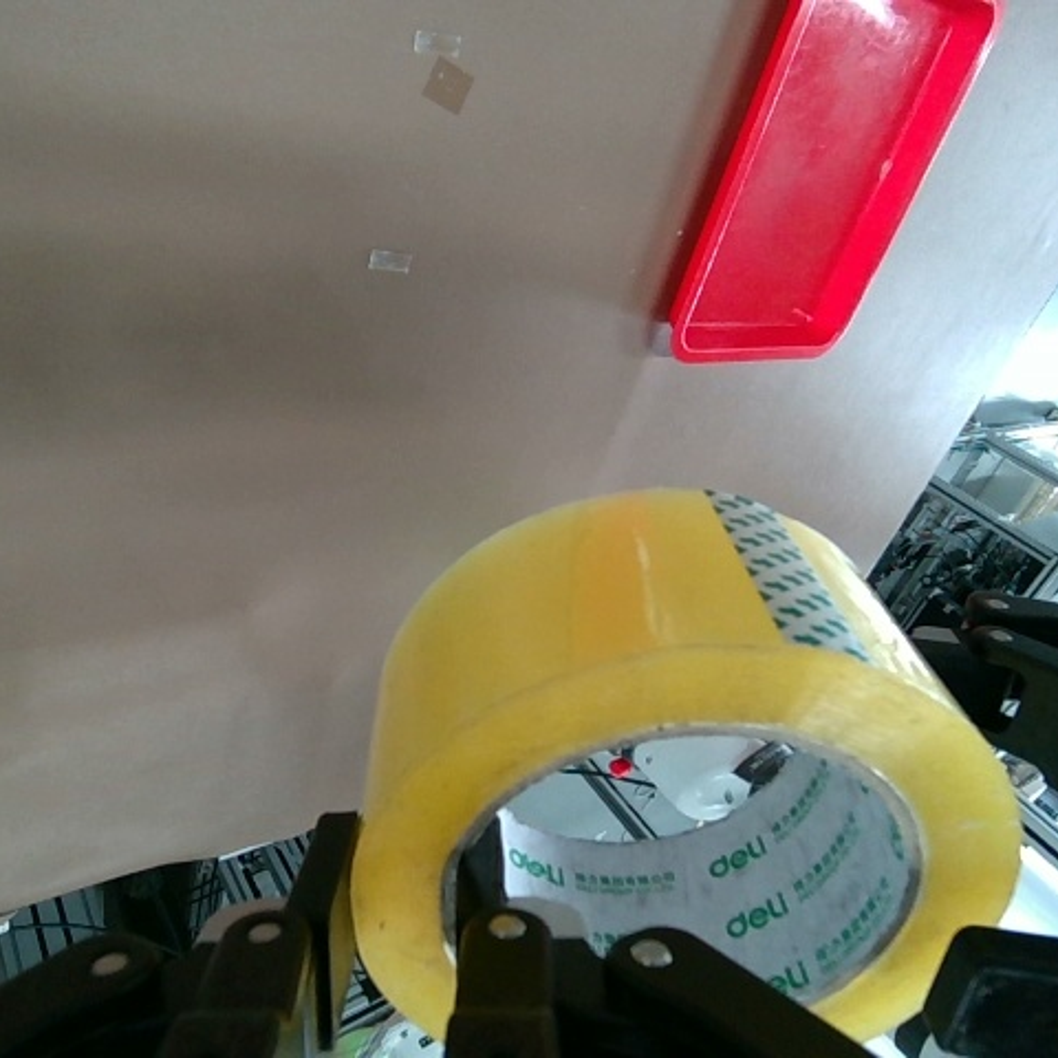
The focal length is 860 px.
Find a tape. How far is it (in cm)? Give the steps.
Position in the image: (629, 618)
Edge pixels: (371, 762), (1000, 766)
Size in the image = sqrt((1000 - 371)**2 + (766 - 762)**2) = 629 px
Real size ~ 10.0 cm
Depth = focal length * real size / size in the image = 860 * 10.0 / 629 = 13.7 cm
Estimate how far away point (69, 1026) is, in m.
0.099
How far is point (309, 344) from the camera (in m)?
0.584
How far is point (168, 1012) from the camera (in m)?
0.109
